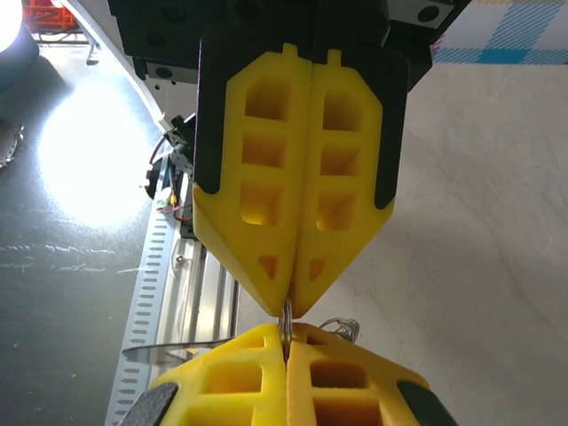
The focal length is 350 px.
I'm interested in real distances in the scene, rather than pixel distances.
Operator: Distance from the point at x=253, y=319 to the point at x=485, y=273?
Robot: 31.2 cm
Operator: Depth reading at the point at x=253, y=319?
Robot: 43.6 cm
Operator: From the camera, how far is the point at x=377, y=207?
Robot: 9.0 cm
Operator: Tell me how far it is between the point at x=42, y=84 and the point at x=377, y=207.
Robot: 72.7 cm
Operator: Is it more than 12 cm from the camera to the point at x=277, y=40?
Robot: No
